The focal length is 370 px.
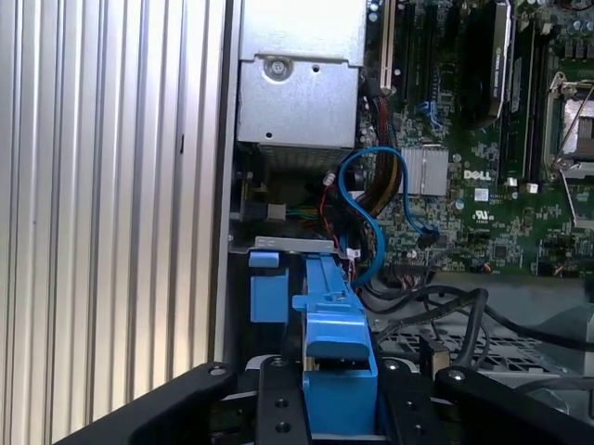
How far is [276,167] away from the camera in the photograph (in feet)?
0.958

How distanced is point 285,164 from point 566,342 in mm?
255

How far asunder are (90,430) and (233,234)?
14.5 centimetres

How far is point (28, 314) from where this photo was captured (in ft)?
1.189

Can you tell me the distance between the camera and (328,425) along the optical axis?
10.6 centimetres

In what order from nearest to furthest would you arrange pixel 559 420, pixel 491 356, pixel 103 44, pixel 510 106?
pixel 559 420 < pixel 491 356 < pixel 510 106 < pixel 103 44

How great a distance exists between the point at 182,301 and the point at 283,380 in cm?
28.5

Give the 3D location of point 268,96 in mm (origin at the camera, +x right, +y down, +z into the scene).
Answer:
(-15, -69, 193)

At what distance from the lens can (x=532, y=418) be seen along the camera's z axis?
0.088 metres

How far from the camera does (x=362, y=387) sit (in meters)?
0.106

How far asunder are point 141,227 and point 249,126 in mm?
216

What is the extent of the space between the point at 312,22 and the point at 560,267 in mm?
319

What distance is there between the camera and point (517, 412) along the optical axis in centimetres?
9.1

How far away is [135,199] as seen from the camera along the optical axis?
35.8 cm

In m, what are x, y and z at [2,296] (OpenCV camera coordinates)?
(-0.295, 0.069, 0.362)

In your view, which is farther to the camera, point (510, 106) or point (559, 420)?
point (510, 106)

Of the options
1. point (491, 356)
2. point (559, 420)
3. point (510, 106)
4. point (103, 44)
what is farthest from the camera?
point (103, 44)

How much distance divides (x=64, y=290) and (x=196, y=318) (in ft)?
0.438

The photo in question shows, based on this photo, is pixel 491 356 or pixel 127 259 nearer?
pixel 491 356

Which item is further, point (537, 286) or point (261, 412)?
point (537, 286)

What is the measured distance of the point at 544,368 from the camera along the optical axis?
0.278 m

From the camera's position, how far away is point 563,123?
33.7 cm

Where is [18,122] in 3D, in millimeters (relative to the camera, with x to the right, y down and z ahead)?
(-273, -102, 353)
